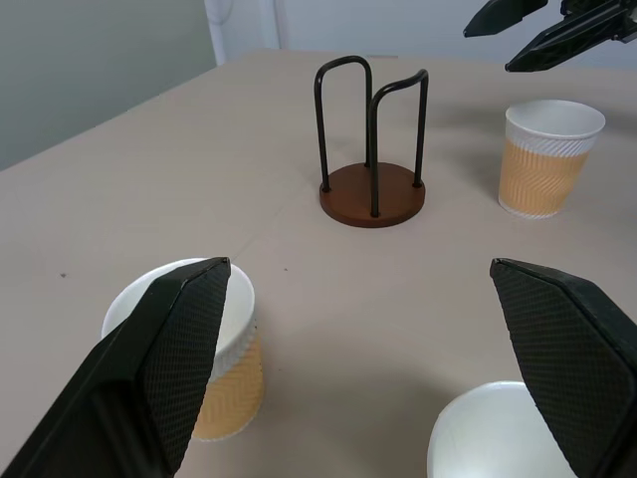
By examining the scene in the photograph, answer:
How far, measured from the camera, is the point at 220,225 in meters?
0.385

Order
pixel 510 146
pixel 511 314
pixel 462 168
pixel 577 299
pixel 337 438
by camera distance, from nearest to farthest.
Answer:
pixel 577 299 < pixel 511 314 < pixel 337 438 < pixel 510 146 < pixel 462 168

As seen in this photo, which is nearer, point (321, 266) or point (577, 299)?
point (577, 299)

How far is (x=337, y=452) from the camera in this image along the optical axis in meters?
0.218

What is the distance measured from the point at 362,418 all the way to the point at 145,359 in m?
0.198

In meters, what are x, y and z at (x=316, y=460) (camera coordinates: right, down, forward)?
(-0.001, 0.122, 0.216)

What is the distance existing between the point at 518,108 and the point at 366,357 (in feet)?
0.795

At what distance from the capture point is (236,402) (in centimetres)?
21.2

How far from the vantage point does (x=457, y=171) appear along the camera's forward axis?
0.408 m

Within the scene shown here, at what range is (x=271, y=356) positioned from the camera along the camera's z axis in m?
0.271

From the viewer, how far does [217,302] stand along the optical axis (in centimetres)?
9.5

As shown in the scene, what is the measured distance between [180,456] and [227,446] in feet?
0.581

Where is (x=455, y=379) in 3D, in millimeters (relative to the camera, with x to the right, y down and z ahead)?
(84, 86, 241)

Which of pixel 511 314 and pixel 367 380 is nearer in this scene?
pixel 511 314

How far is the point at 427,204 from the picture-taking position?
376mm

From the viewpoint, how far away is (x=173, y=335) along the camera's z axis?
2.71 inches

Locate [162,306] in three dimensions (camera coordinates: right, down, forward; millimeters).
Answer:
(-28, 12, 70)

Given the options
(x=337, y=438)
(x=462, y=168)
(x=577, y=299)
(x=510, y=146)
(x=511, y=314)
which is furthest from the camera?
(x=462, y=168)

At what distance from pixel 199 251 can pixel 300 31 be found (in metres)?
0.752

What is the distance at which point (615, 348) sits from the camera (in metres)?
0.061

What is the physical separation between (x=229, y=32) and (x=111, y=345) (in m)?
1.098

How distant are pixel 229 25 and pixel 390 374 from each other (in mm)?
1004

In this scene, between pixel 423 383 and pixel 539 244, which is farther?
pixel 539 244
